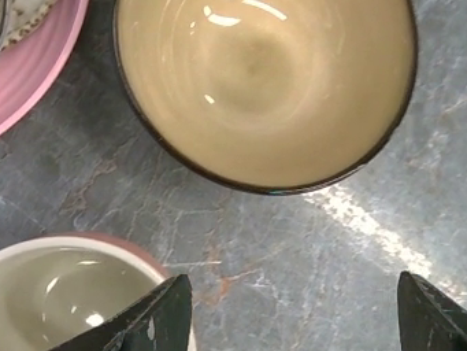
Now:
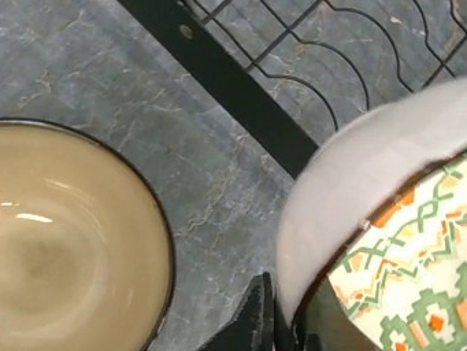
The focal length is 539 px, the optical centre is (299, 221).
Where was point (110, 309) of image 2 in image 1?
[338, 95]
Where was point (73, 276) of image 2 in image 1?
[290, 71]
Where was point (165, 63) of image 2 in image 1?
out of view
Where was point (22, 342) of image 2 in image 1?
[256, 137]
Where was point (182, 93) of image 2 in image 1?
out of view
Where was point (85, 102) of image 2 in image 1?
out of view
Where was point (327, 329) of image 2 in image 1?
on the gripper
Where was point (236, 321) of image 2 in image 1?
on the gripper
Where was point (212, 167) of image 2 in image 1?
out of view
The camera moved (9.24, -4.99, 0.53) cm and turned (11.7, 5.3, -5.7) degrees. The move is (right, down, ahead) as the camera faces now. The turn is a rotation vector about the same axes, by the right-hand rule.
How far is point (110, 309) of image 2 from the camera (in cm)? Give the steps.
Same point in image 1: (338, 95)
Lens distortion: small
Corrected for the turn = (338, 95) rotated by (-11.7, -5.3, 5.7) degrees = (294, 209)
Shift in x = 294 - 110 = 184 px
Pixels from centre = 294 - 299 = -5 px
Depth = (focal length × move right - pixels from centre × move ahead) / shift = (539 × 9.24 - (-5) × 0.53) / 184 = (4980.36 - (-2.65)) / 184 = 4983.01 / 184 = 27.1 cm
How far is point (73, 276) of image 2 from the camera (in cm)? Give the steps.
Same point in image 1: (290, 71)
Lens distortion: small
Corrected for the turn = (290, 71) rotated by (-11.7, -5.3, 5.7) degrees = (250, 182)
Shift in x = 250 - 73 = 177 px
Pixels from centre = 250 - 299 = -49 px
Depth = (focal length × move right - pixels from centre × move ahead) / shift = (539 × 9.24 - (-49) × 0.53) / 177 = (4980.36 - (-25.97)) / 177 = 5006.33 / 177 = 28.3 cm
